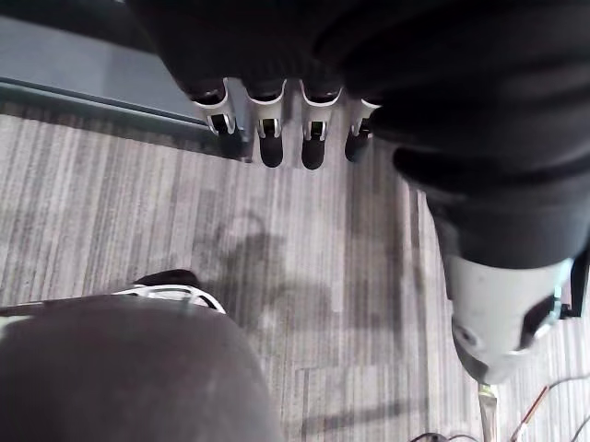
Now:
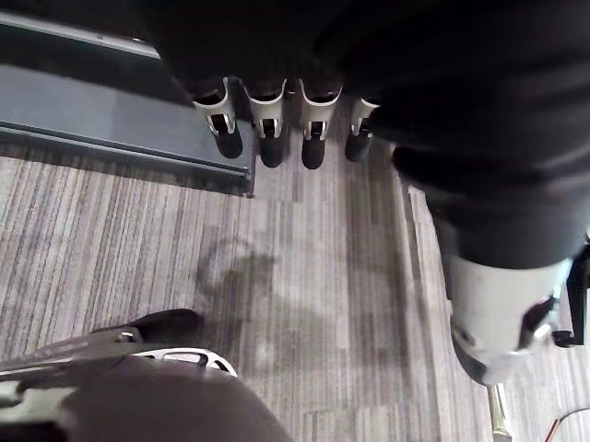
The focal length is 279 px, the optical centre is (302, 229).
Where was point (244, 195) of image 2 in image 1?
[243, 160]
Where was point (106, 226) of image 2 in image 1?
[103, 186]
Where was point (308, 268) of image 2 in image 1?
[305, 234]
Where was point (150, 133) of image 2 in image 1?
[142, 90]
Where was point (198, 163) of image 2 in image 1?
[194, 123]
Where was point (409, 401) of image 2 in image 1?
[399, 362]
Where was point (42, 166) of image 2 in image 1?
[40, 124]
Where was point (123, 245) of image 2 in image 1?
[120, 206]
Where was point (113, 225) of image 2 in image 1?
[111, 185]
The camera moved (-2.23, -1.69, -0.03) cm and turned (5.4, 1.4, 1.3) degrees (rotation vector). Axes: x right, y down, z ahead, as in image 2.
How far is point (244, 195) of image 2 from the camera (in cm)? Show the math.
Same point in image 1: (243, 160)
Lens distortion: small
Without the rotation = (243, 160) rotated by (-5.4, -1.4, -1.3) degrees = (236, 188)
Parallax in x = 236 − 244 = -8 px, too small to triangulate
Estimated depth ≈ 65.1 cm
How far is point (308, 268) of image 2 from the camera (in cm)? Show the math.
Same point in image 1: (305, 234)
Lens distortion: small
Without the rotation = (305, 234) rotated by (-5.4, -1.4, -1.3) degrees = (299, 260)
Parallax in x = 299 − 308 = -9 px, too small to triangulate
Estimated depth ≈ 65.9 cm
